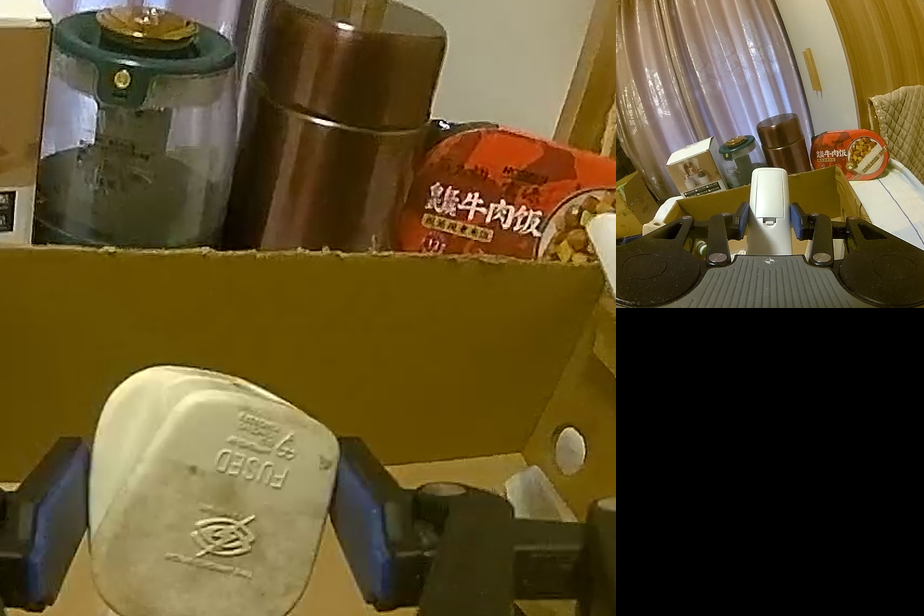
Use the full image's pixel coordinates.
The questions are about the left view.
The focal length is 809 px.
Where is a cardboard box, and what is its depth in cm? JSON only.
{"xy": [233, 315], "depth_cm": 32.3}
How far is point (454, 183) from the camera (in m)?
0.513
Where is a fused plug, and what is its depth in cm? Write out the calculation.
Position in the image: (213, 499)
Edge pixels: (90, 482), (322, 532)
Apparent size = √((322 − 90)² + (532 − 482)²) = 237 px
Real size ≈ 4.2 cm
Distance from the camera = focal length × real size ÷ apparent size = 809 × 4.2 ÷ 237 = 14.3 cm
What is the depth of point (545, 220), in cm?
50.7
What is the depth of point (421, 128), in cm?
46.1
